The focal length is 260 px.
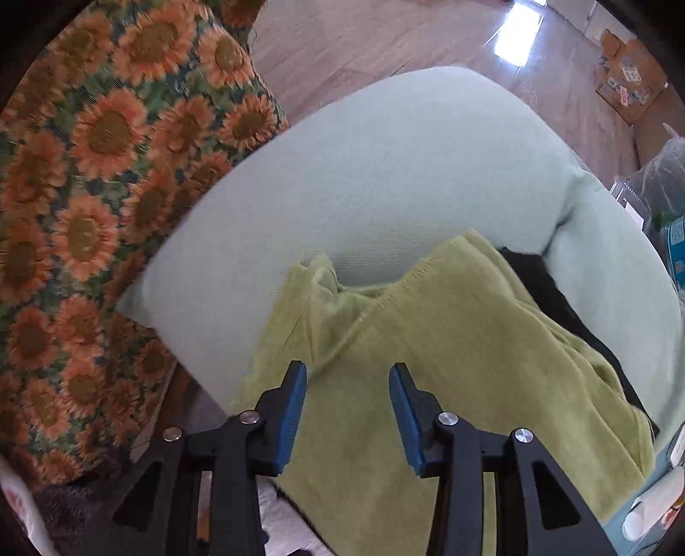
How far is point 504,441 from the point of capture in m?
0.063

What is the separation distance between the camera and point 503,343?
0.312ft

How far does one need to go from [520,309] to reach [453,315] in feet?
0.100

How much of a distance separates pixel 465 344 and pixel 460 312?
14 mm

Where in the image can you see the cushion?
[385,171]

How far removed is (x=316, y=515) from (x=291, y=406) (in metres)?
0.086

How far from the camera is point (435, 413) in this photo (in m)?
0.075

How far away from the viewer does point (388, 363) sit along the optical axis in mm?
111

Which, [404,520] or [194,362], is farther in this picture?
[194,362]

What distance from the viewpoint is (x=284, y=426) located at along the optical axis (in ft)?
0.246

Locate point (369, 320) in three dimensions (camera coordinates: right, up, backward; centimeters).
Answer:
(1.1, -0.8, -11.4)

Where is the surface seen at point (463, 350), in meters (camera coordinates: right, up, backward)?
(0.050, -0.021, -0.101)

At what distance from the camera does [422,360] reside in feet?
0.347

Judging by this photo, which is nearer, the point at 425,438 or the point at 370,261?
the point at 425,438

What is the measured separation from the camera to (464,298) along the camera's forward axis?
0.340 feet

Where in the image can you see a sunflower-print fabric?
(86, 171)

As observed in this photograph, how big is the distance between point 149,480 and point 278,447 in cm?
4.1

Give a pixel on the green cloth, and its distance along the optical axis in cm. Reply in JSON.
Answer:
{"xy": [450, 364], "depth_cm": 10.2}

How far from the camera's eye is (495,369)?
9.5cm

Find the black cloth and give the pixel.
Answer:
[540,287]

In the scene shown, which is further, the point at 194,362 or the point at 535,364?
the point at 194,362

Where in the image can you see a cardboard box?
(629, 81)
